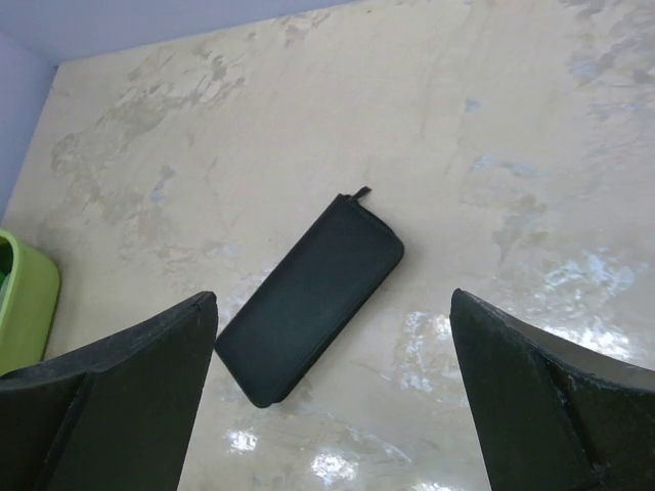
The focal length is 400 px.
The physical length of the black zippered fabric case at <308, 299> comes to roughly 8.8 inches.
